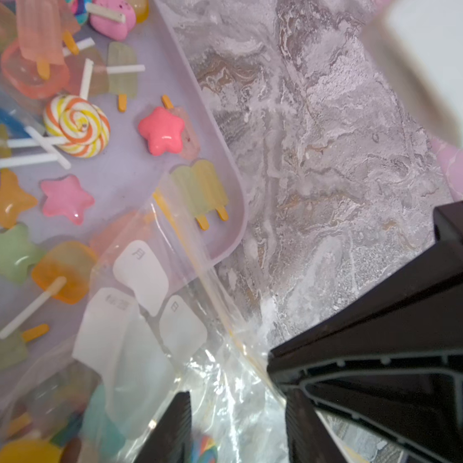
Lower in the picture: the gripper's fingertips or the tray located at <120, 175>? the gripper's fingertips
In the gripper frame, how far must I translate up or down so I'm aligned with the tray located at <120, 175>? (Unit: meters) up 0.054
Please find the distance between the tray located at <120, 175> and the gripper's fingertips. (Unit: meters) 0.112
